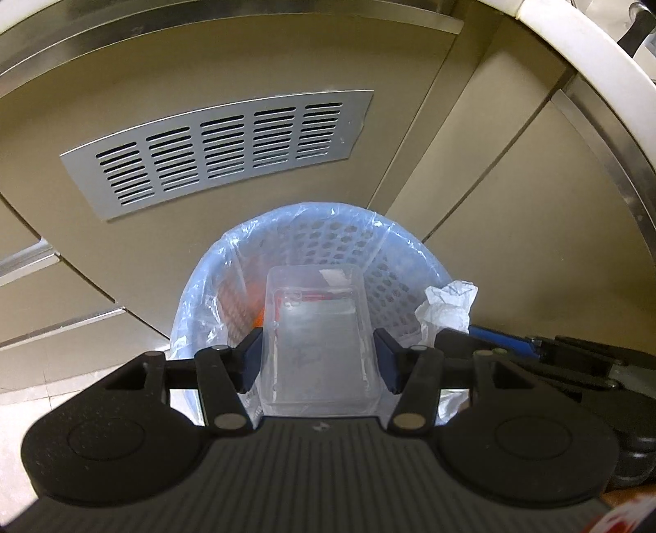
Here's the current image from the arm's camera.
which is deeper the point at x=139, y=113 or the point at x=379, y=291
Reply in plain English. -> I think the point at x=379, y=291.
which is deeper the point at x=363, y=12 or the point at x=115, y=221
Reply in plain English. -> I think the point at x=115, y=221.
which is deeper the point at x=269, y=184 or the point at x=180, y=170
Reply in plain English. -> I think the point at x=269, y=184.
